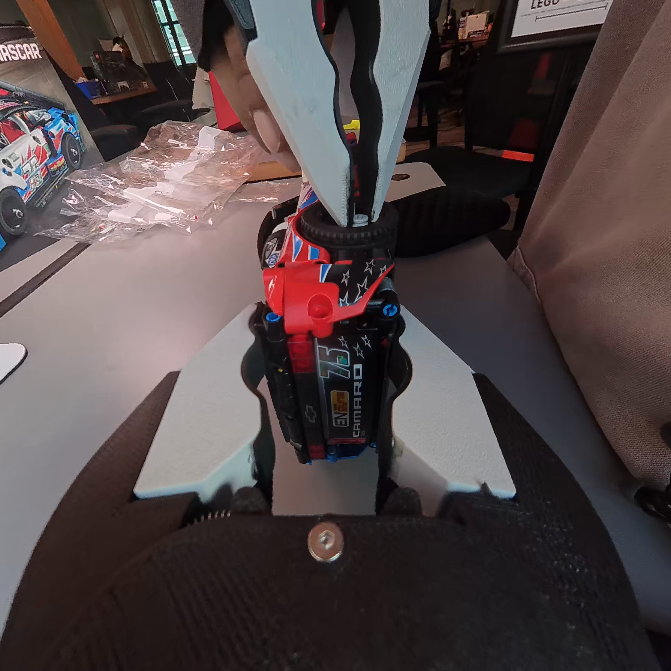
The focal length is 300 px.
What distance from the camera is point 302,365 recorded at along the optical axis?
11.6cm

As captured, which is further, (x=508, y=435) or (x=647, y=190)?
(x=647, y=190)

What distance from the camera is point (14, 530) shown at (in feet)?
0.569

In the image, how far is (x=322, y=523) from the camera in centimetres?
5.3

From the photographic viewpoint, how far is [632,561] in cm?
14.0

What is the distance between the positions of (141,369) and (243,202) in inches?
15.26

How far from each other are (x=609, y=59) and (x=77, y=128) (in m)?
0.724

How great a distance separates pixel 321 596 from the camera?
0.145ft

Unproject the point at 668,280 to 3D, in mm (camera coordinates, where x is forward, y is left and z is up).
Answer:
(145, -155, 26)

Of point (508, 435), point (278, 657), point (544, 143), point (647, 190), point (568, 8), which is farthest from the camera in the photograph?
point (544, 143)

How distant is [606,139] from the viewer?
193mm

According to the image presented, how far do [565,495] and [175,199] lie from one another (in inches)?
23.53

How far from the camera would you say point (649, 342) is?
5.94 inches

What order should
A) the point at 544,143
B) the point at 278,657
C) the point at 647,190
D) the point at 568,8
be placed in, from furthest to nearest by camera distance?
1. the point at 544,143
2. the point at 568,8
3. the point at 647,190
4. the point at 278,657

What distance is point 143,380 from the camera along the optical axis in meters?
0.251

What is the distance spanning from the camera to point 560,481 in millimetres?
65

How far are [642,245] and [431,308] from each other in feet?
0.464

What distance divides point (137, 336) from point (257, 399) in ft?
0.911

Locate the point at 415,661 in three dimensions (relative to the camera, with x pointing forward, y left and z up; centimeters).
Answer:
(3.9, -1.0, -4.2)

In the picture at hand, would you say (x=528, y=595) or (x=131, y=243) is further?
(x=131, y=243)

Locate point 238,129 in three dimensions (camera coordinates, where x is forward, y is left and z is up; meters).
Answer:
(0.899, 0.296, 0.622)

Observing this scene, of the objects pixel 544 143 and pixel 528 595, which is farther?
pixel 544 143

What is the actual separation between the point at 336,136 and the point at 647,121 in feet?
0.595
